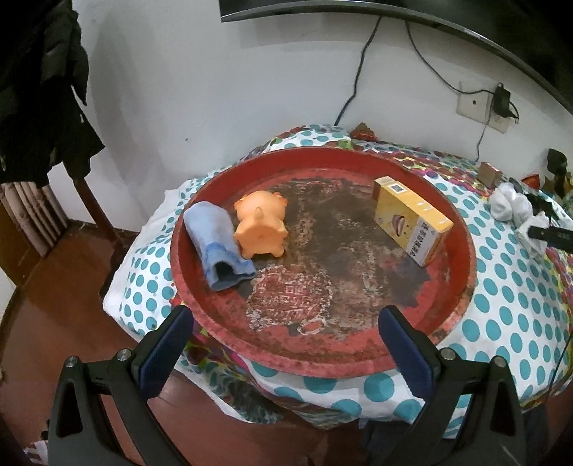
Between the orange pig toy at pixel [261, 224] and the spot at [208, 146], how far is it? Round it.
Approximately 53 centimetres.
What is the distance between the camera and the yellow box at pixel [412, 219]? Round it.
Roughly 19 centimetres from the viewpoint.
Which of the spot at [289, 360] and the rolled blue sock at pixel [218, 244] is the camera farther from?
The rolled blue sock at pixel [218, 244] sits farther back.
